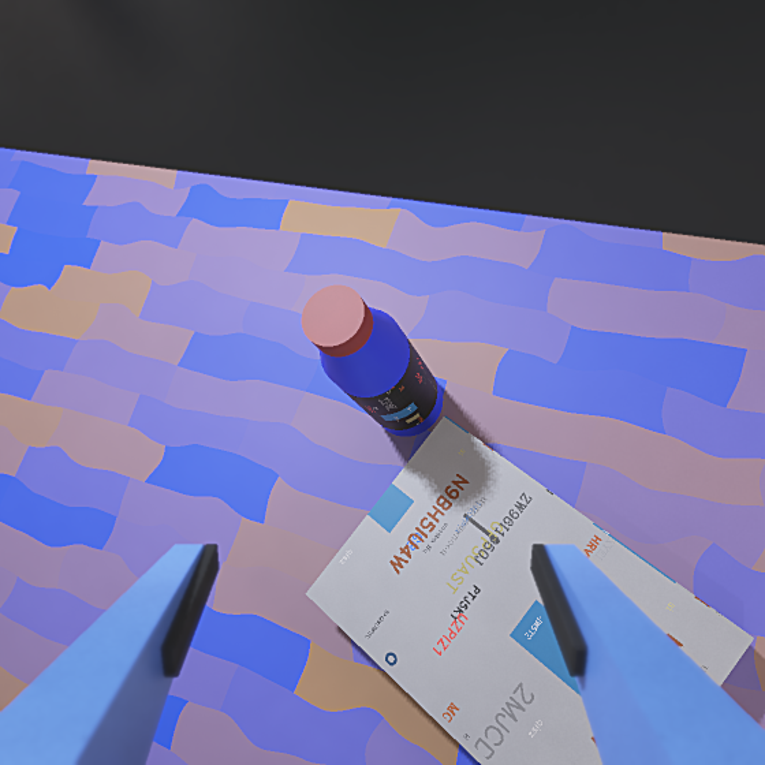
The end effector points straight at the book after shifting 5 cm to the right and 14 cm down.
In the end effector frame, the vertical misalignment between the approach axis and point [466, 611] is 14 cm down.
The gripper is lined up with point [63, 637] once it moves 20 cm to the left and 22 cm down.
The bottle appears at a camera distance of 33 cm.
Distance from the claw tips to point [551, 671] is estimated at 23 cm.
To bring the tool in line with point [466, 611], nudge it right.
